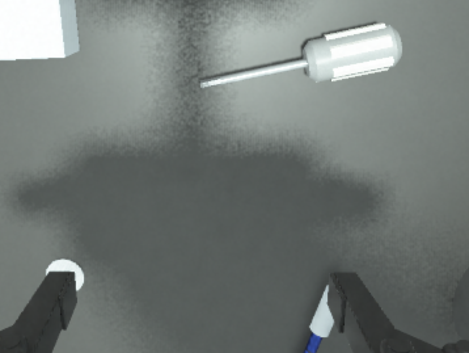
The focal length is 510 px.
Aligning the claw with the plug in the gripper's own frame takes 65 mm to the right and 93 mm down.
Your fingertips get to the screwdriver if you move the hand 59 mm to the right, 58 mm up and 94 mm forward.
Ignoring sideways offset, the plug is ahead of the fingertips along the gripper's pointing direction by 105 mm.
